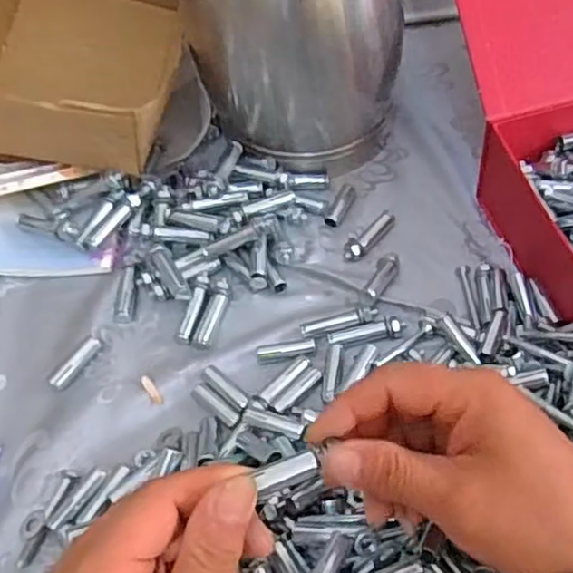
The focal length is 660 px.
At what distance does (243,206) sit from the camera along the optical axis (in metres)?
0.517

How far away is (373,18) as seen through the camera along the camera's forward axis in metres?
0.484

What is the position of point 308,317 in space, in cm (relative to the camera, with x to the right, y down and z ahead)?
(1.9, 2.3, 47.2)

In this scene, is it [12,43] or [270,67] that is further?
[12,43]

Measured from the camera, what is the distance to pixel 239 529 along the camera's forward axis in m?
0.269

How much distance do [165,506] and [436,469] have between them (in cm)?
10.8

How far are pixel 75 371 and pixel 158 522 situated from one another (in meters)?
0.222

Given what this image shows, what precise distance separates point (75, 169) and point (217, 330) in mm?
176

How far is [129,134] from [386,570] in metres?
0.344

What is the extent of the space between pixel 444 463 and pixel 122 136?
34.7 cm

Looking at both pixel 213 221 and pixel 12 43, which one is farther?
pixel 12 43

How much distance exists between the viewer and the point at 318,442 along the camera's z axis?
296 millimetres

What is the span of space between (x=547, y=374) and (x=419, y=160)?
9.70 inches

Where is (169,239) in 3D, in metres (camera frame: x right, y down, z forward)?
(-0.081, -0.033, 0.516)

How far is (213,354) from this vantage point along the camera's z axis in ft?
1.525

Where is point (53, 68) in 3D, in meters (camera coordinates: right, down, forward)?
(-0.178, -0.173, 0.583)

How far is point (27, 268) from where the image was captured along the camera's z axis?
20.91 inches

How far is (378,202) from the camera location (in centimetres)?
52.9

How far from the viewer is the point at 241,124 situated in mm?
534

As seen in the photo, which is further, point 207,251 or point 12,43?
point 12,43

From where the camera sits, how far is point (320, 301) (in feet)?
1.576
